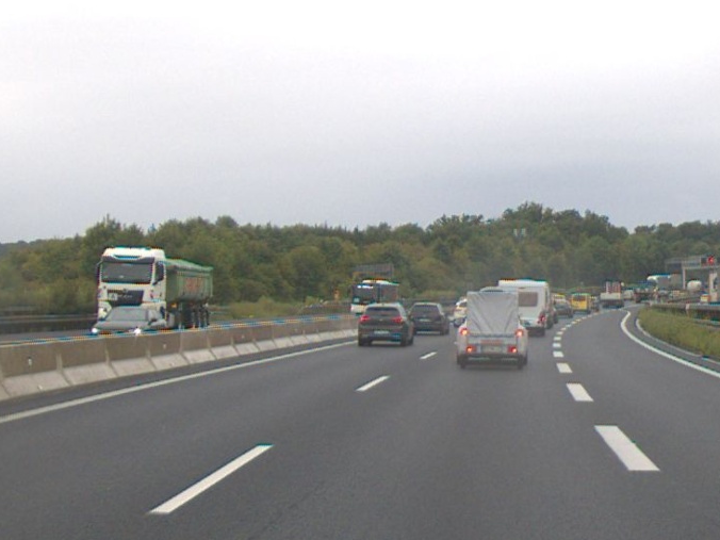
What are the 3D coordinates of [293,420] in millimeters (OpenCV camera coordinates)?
(-870, 1896, 23002)

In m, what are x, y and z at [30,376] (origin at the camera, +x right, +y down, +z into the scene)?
(-5.18, 1.60, 27.77)

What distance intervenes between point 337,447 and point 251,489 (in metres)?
4.09

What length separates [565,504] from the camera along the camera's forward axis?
13335 millimetres

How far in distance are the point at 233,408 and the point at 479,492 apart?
11.7 m

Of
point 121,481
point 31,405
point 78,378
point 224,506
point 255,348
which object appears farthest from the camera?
point 255,348

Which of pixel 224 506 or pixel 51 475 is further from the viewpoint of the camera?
pixel 51 475

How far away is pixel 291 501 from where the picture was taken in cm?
1347

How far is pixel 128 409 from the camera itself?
81.9ft

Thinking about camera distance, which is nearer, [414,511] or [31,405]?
[414,511]

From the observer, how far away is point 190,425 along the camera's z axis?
21956 millimetres

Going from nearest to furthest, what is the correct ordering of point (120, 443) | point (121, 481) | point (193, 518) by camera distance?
point (193, 518) → point (121, 481) → point (120, 443)

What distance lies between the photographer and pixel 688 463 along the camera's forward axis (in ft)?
55.0

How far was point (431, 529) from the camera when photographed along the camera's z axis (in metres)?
11.8

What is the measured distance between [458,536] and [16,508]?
362 centimetres

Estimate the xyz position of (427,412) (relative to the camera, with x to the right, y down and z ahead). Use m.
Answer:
(0.97, 1.94, 24.50)

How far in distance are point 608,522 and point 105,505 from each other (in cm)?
387

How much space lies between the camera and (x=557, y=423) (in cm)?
2224

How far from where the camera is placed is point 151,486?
14.9 metres

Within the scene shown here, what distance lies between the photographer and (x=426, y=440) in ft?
64.0

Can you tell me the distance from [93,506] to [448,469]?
3.88 metres

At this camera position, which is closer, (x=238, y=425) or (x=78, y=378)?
(x=238, y=425)

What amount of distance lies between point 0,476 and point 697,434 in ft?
28.0
